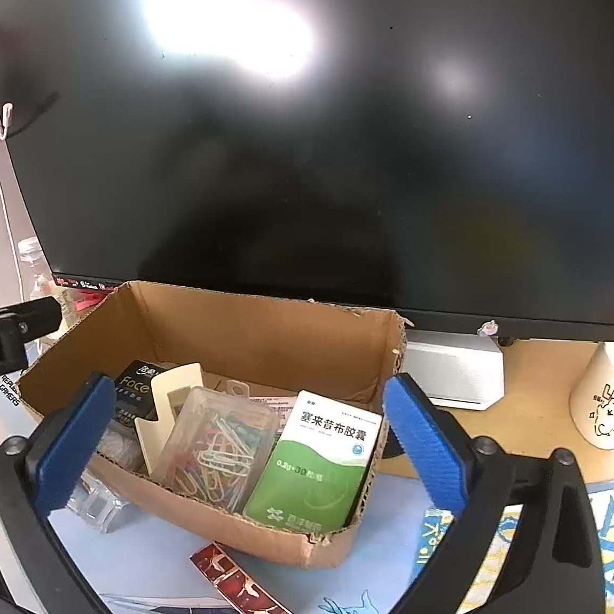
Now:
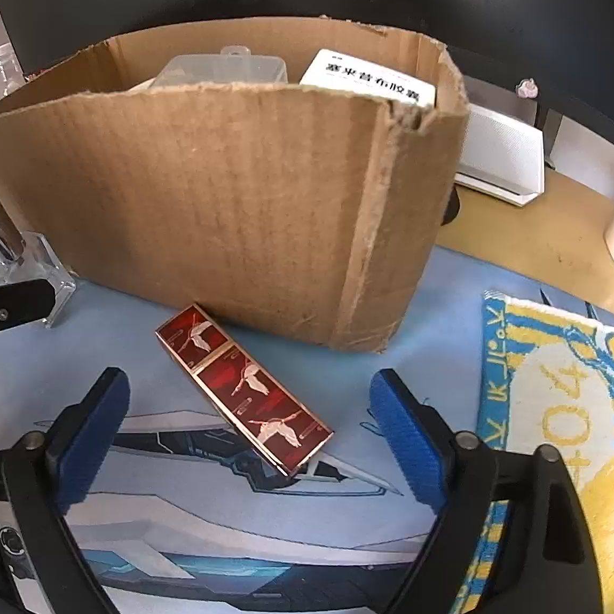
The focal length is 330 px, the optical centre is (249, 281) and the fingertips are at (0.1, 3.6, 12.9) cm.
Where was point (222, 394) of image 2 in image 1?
[231, 596]
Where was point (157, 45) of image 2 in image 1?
[175, 303]
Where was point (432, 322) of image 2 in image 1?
[379, 539]
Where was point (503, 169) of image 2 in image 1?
[465, 391]
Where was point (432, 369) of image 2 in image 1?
[373, 572]
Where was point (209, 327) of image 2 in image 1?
[223, 557]
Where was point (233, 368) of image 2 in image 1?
[238, 583]
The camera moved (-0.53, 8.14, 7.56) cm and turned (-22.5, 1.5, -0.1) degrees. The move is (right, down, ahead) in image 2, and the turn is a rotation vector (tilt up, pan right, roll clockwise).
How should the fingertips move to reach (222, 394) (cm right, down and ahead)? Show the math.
Same point in image 1: (231, 596)
Lens distortion: too large to triangulate
Depth: about 10.7 cm
Right of the camera = (x - centre x) * depth / focal length = (222 - 249) * 10.7 / 330 = -0.9 cm
Down from the camera = (y - centre y) * depth / focal length = (394 - 281) * 10.7 / 330 = 3.7 cm
Offset = (right, down, depth) - fingertips = (-0.9, 3.7, 10.7) - (0.1, 3.6, 12.9) = (-1.0, 0.1, -2.2) cm
Between the fingers? yes
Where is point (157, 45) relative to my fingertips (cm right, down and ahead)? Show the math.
Same point in image 1: (175, 303)
Lens distortion: too large to triangulate
Depth: about 18.9 cm
Right of the camera: about -6.7 cm
Down from the camera: about -17.3 cm
Offset = (right, down, depth) - fingertips = (-6.7, -17.3, 18.9) - (0.1, 3.6, 12.9) = (-6.8, -20.9, 6.0) cm
Between the fingers? no
